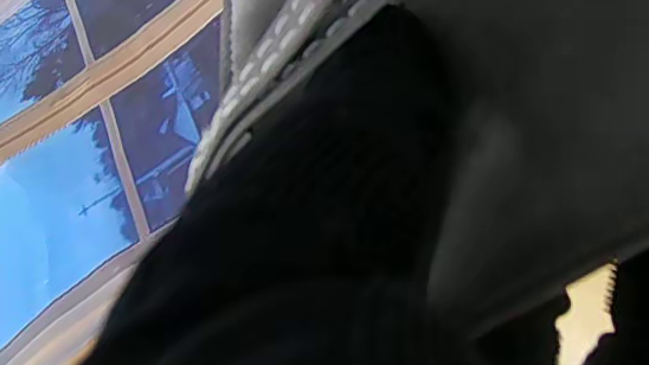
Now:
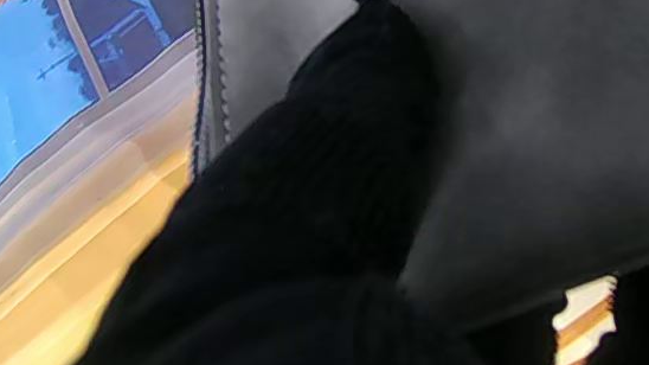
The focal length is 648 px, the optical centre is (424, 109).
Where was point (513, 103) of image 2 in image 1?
moved
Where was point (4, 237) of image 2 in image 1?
out of view
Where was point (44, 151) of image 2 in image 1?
[76, 294]
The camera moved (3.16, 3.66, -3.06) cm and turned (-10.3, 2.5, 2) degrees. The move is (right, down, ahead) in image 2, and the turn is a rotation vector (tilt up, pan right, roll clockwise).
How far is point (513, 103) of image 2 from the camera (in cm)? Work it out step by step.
In image 1: it moved, so can't triangulate
Estimated depth ≈ 10.7 cm
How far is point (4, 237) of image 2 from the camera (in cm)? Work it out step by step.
In image 1: out of view, so can't triangulate
Estimated depth ≈ 66.2 cm
